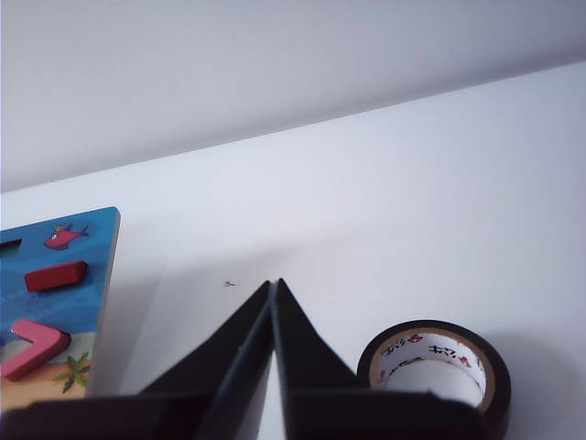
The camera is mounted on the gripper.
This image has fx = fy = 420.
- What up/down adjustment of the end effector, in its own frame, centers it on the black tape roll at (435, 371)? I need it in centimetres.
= down 9.6
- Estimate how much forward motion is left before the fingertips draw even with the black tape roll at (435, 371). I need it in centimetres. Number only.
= 8.0
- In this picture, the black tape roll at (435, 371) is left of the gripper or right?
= right
